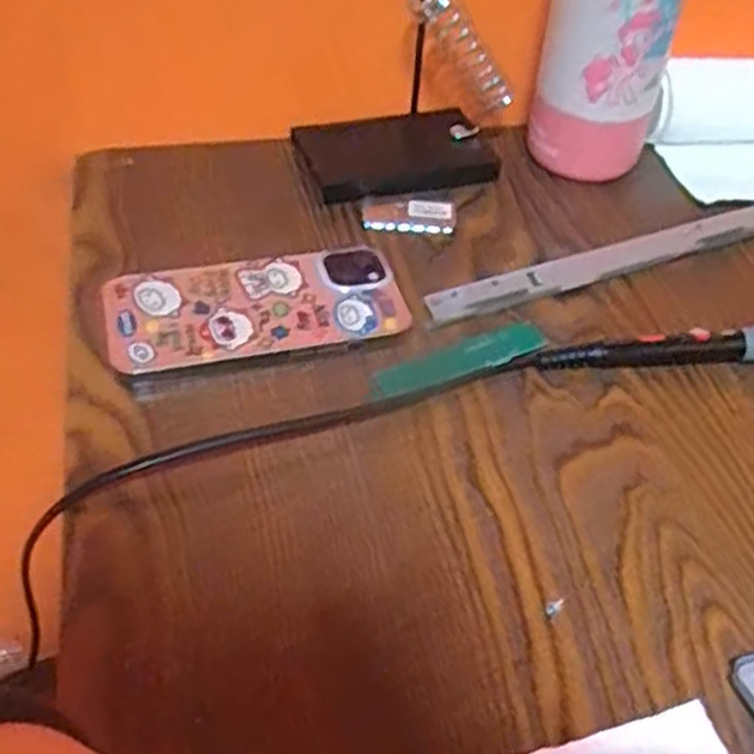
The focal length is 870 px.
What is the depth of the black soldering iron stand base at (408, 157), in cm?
53.2
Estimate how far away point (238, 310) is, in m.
0.426
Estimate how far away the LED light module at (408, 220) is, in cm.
49.8
